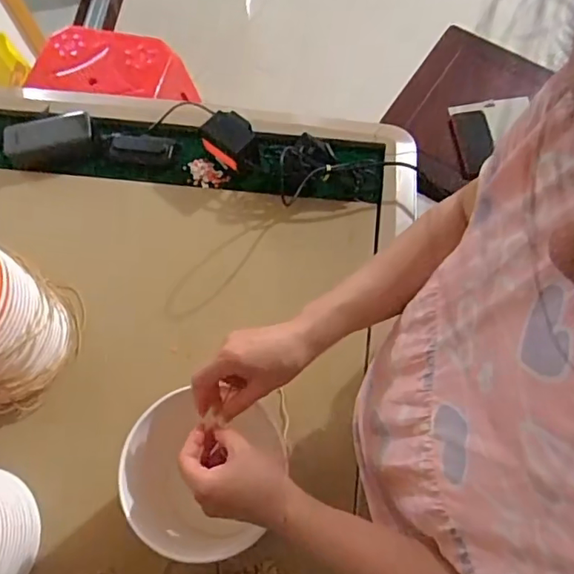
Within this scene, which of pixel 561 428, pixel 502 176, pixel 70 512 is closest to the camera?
pixel 561 428

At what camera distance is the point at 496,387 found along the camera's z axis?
342mm

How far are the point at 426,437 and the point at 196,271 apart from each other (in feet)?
1.46

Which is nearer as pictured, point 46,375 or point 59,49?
point 46,375

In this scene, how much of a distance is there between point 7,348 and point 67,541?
0.23 meters

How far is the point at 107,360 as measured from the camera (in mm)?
711

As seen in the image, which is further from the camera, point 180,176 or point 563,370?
point 180,176

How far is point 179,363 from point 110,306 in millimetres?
131

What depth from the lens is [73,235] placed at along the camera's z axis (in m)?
0.77

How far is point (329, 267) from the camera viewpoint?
0.77 m

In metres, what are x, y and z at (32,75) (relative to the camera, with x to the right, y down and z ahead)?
(-0.541, -0.450, 1.125)

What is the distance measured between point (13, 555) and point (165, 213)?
0.46 m

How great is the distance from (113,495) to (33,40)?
1.28 meters

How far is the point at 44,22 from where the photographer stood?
2.13m

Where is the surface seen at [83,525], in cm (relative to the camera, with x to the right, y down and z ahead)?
(-23.6, 27.7, 61.4)

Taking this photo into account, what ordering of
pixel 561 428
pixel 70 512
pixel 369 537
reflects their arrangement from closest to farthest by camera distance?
pixel 561 428 < pixel 369 537 < pixel 70 512

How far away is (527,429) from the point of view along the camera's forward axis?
0.31m

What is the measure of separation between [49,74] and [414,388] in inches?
41.71

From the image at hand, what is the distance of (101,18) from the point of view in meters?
2.02

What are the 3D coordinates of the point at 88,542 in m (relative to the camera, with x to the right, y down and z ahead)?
(-0.227, 0.292, 0.605)

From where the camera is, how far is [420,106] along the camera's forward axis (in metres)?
1.23

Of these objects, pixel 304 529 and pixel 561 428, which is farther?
pixel 304 529

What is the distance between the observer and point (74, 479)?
0.64 meters
